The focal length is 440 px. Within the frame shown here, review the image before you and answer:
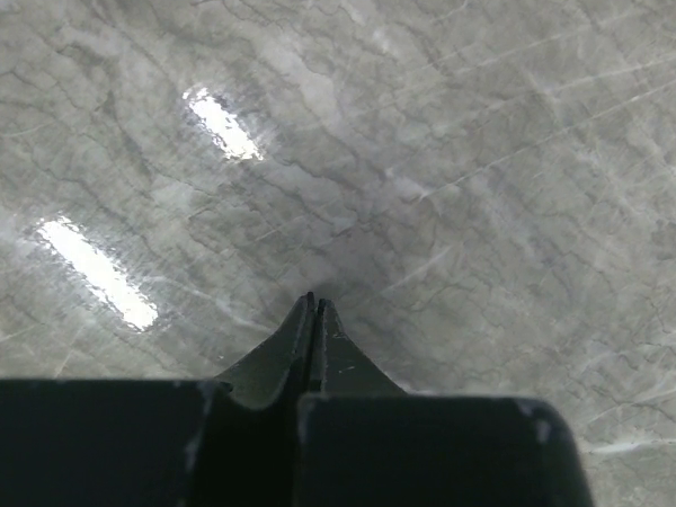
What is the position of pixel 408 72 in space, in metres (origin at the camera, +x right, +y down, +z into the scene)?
(0.023, -0.060, 0.146)

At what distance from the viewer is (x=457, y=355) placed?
16.4 centimetres

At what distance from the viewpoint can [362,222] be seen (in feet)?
0.498

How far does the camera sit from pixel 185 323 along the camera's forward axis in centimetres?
14.9

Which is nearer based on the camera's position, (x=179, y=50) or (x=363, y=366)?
(x=363, y=366)

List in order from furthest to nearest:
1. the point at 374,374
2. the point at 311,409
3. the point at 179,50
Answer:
the point at 179,50 > the point at 374,374 > the point at 311,409

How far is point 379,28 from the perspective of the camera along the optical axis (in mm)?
142

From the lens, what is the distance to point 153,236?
0.143 meters

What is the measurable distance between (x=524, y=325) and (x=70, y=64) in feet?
0.580

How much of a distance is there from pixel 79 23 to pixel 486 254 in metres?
0.151

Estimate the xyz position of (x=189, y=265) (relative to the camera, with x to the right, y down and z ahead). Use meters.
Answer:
(-0.049, 0.004, 0.146)

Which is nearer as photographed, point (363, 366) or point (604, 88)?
point (363, 366)

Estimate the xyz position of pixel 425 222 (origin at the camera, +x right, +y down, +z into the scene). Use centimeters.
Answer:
(3.1, -1.1, 15.5)

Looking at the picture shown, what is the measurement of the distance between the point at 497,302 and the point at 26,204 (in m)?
0.163

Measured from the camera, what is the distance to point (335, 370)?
8.7cm

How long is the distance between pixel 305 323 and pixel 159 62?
9.2cm

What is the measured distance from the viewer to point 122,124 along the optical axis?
0.137 m

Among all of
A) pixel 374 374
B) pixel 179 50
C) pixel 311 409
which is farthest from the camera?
pixel 179 50

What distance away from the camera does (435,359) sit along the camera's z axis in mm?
163

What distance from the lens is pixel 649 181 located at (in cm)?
16.4

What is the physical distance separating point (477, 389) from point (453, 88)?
0.110m

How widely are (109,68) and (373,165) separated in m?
0.088
